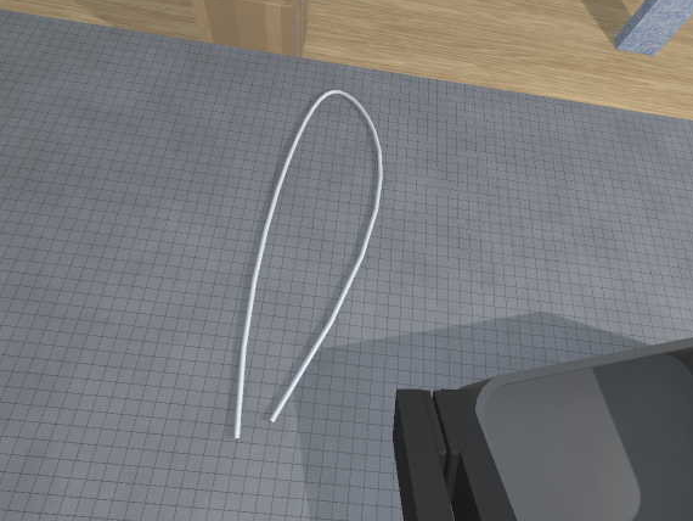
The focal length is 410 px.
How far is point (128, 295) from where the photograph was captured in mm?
343

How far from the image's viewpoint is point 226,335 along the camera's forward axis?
1.113 feet

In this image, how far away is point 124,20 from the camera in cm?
148.0

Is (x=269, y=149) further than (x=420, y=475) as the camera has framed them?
Yes

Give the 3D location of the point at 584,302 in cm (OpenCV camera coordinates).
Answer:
(22.1, 3.9, 38.5)

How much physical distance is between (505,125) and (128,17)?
5.226 ft

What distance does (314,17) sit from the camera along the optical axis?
1590 mm

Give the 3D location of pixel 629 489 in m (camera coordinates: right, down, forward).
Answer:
(0.218, 0.177, 0.324)

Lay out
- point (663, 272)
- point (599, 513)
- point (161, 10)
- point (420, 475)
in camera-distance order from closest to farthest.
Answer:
point (420, 475) < point (599, 513) < point (663, 272) < point (161, 10)

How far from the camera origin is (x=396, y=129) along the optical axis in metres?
0.439

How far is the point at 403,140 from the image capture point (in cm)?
43.5

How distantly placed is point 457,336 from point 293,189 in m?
0.203

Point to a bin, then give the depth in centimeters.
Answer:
(620, 443), 33.7 centimeters

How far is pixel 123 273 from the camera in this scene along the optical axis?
350 mm

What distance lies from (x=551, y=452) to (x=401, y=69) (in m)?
1.483

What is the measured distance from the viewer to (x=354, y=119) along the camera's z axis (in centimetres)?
43.8

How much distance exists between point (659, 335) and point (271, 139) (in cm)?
41.2

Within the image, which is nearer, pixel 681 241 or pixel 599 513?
pixel 599 513
